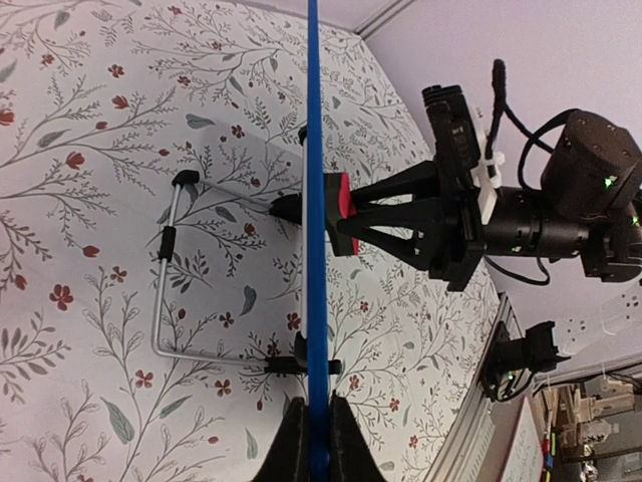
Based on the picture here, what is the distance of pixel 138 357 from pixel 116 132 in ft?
0.597

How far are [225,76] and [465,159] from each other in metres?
0.292

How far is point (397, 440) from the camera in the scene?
0.339 m

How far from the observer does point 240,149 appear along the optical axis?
0.335 m

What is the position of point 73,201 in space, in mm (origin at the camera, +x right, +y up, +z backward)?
(-178, 26, -205)

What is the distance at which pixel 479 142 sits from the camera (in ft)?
0.577

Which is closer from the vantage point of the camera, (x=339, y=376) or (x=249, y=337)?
(x=249, y=337)

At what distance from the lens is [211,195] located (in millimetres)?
293

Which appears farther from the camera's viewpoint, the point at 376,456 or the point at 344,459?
the point at 376,456

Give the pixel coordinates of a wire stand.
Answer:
(161,291)

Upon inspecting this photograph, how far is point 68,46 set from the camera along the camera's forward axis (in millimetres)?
227

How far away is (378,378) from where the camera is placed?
354 mm

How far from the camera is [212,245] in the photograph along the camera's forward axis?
27.7cm

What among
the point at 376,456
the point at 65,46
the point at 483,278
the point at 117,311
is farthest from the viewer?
the point at 483,278

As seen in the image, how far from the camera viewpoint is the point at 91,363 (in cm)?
18.0

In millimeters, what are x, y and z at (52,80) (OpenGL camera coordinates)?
(-227, 133, -211)

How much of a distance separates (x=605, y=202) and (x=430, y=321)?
13.13 inches

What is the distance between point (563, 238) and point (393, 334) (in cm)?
23.7
